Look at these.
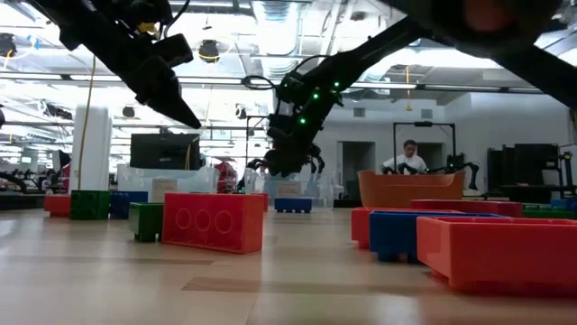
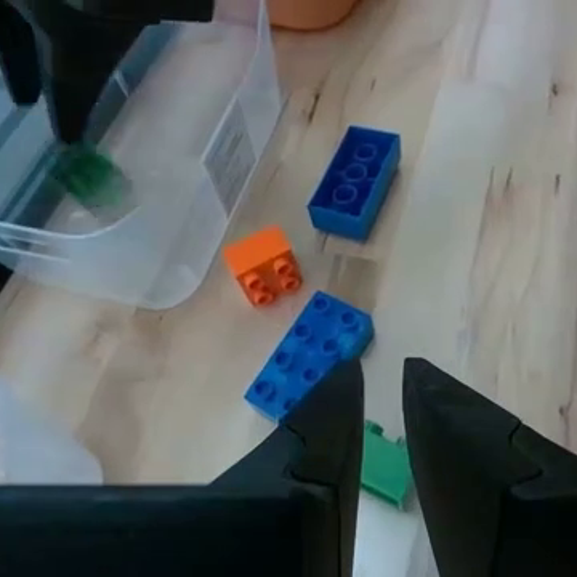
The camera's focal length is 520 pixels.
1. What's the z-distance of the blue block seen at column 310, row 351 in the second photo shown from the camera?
Approximately 24.5 centimetres.
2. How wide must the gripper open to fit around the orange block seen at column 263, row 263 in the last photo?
3.1 centimetres, roughly.
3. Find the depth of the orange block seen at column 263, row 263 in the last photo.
26.0 centimetres, roughly.
